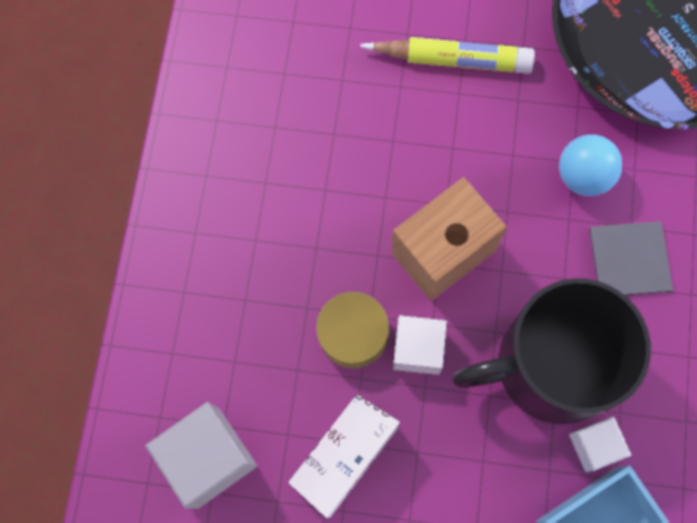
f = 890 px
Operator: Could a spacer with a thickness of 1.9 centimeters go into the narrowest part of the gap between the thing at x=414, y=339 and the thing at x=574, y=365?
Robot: No.
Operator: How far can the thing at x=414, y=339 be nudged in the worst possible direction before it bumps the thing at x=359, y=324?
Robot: About 0.6 centimeters.
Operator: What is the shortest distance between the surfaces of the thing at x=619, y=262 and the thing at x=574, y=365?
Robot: About 1.5 centimeters.
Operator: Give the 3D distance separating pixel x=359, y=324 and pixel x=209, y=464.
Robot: About 13.3 centimeters.
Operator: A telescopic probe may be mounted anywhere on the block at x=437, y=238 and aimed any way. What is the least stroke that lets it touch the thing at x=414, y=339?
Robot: About 1.9 centimeters.
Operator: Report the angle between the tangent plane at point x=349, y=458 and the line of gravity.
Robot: About 42°.
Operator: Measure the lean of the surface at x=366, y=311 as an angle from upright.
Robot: About 90°.
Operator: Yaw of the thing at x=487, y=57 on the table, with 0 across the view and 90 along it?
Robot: About 7°.
